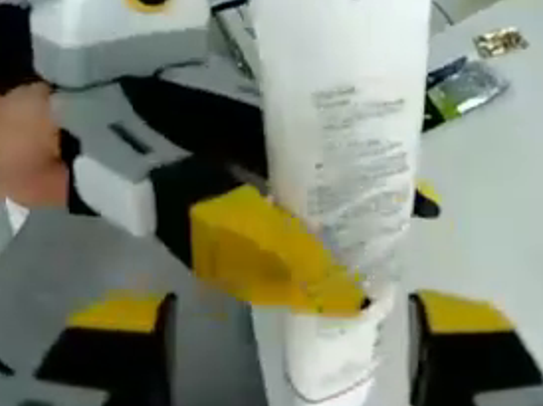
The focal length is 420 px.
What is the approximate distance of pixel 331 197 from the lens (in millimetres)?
105

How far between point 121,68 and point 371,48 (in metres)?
0.109

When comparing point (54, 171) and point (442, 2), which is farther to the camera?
point (442, 2)

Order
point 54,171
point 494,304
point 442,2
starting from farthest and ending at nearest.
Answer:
point 442,2
point 494,304
point 54,171

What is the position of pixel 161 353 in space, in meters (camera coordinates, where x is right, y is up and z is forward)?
(-0.025, -0.035, 0.088)

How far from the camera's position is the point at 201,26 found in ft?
0.564

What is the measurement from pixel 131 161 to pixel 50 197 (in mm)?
99

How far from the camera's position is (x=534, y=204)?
10.27 inches

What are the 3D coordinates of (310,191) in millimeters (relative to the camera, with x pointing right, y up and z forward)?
(10, 3, 105)

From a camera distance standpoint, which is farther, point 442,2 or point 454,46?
point 442,2

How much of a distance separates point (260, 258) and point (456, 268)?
0.209m

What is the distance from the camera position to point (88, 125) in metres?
0.134

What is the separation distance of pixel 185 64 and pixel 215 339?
22.5cm

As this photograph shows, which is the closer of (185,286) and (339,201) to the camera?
(339,201)

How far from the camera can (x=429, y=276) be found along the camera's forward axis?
0.894 feet

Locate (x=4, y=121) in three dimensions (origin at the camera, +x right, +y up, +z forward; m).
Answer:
(-0.128, 0.032, 0.167)

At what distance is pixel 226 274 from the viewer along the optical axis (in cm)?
11.0

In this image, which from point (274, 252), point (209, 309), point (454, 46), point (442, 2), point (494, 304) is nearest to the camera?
point (274, 252)

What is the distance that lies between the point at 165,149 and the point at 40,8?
87mm

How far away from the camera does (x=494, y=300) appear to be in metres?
0.232

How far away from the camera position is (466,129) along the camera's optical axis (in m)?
0.356

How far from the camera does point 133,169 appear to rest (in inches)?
4.68
